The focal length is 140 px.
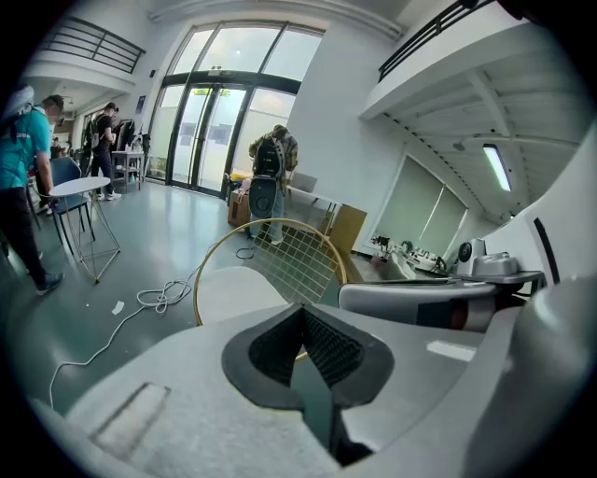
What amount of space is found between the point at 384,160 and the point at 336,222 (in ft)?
5.07

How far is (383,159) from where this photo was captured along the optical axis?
2.26 meters

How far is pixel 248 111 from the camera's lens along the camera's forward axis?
2134 millimetres

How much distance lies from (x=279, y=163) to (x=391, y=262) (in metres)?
2.49

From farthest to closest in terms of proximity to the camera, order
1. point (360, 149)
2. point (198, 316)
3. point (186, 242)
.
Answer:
point (360, 149)
point (186, 242)
point (198, 316)

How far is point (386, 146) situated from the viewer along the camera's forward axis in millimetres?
2153

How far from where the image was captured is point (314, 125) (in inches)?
80.31

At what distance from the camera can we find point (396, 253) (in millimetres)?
2908

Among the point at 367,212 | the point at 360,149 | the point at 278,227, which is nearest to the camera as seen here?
the point at 278,227

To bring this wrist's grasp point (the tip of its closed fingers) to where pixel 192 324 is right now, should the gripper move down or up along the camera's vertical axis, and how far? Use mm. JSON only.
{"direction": "down", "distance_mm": 467}

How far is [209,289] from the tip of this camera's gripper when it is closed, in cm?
47.8

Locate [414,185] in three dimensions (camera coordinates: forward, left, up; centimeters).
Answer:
(251.4, -249.8, 113.3)

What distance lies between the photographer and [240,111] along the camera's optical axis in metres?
2.08

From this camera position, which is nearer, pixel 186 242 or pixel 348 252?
pixel 186 242

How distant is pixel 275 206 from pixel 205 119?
8.648 feet

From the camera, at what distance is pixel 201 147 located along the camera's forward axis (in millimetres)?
2284

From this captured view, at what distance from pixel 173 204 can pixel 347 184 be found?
3.04 m

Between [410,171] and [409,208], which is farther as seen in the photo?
[409,208]

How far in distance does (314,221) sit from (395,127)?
2417mm

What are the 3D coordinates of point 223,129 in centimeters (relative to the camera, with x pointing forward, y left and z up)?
(222.1, 154.0, 215.2)

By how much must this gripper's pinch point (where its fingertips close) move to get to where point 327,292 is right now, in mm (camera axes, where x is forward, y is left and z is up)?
(1232, -263, -502)

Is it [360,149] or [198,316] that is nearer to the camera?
[198,316]

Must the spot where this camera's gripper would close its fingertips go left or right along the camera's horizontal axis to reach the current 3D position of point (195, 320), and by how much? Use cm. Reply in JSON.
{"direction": "left", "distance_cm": 64.6}

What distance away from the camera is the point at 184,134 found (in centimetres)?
213.0

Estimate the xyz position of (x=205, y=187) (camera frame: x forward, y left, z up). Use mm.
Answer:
(2676, 2078, 1091)

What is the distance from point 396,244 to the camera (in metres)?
3.10

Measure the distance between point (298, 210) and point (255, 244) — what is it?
106.6cm
